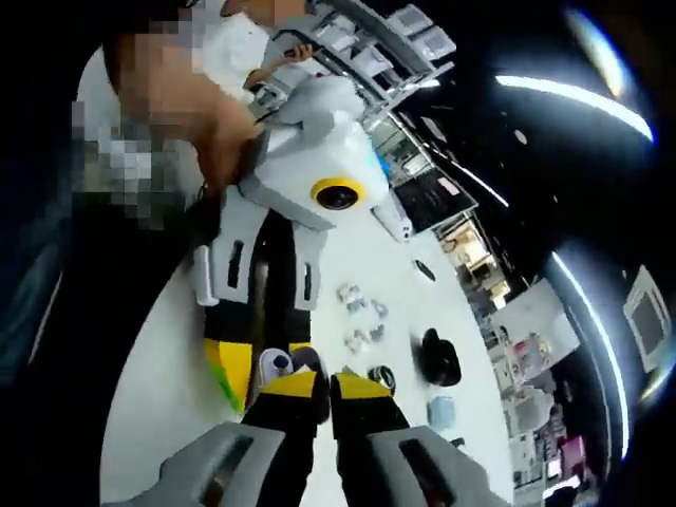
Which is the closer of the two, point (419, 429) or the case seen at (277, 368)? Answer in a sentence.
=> Point (419, 429) and the case seen at (277, 368) differ in depth, and the closer of them is point (419, 429).
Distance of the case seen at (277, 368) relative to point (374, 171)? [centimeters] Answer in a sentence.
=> Measured point to point, point (374, 171) and the case seen at (277, 368) are 12 centimeters apart.
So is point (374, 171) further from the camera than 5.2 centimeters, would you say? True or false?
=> True
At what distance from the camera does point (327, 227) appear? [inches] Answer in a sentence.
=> From the viewpoint of this photo, point (327, 227) is 6 inches away.
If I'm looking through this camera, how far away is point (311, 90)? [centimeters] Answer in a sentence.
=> The depth of point (311, 90) is 9 centimeters.
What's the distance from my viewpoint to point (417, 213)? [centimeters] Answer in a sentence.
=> From where the picture was taken, point (417, 213) is about 68 centimeters away.
